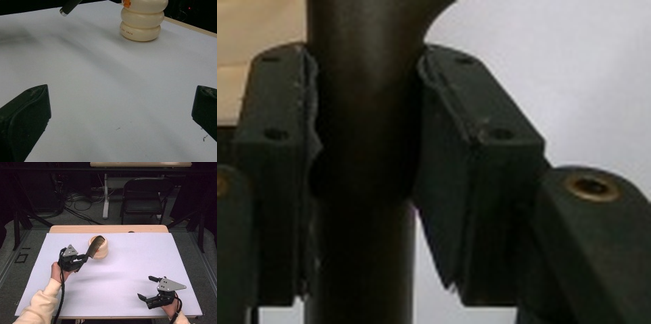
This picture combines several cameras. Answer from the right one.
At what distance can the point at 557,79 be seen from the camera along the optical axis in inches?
9.81

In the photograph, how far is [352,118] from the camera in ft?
0.316

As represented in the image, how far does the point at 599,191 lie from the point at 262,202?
41 millimetres

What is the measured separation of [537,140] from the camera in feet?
0.266

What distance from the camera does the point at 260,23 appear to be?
18.0 centimetres

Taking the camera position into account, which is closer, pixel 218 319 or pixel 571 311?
pixel 218 319

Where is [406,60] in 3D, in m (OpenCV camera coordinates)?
(-0.005, -0.016, 0.096)

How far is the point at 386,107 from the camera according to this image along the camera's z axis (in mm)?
97

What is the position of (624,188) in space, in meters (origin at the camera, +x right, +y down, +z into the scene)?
(0.022, 0.003, 0.078)

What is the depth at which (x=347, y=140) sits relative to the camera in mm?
97

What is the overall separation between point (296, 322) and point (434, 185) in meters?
0.115

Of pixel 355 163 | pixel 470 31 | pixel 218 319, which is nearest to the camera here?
pixel 218 319

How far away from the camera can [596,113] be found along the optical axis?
0.243m

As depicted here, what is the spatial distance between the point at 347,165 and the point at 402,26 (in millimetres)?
24

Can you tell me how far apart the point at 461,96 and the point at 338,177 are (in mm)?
24

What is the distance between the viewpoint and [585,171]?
8.0 cm

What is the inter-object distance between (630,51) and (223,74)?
16.3 cm

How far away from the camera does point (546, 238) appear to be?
7.6 cm

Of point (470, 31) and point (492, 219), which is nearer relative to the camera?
point (492, 219)

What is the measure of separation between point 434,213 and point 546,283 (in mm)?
21

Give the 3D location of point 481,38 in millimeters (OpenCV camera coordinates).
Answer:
(19, -52, 256)

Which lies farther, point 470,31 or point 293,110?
point 470,31

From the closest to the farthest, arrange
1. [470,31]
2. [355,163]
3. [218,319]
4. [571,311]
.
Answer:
1. [218,319]
2. [571,311]
3. [355,163]
4. [470,31]
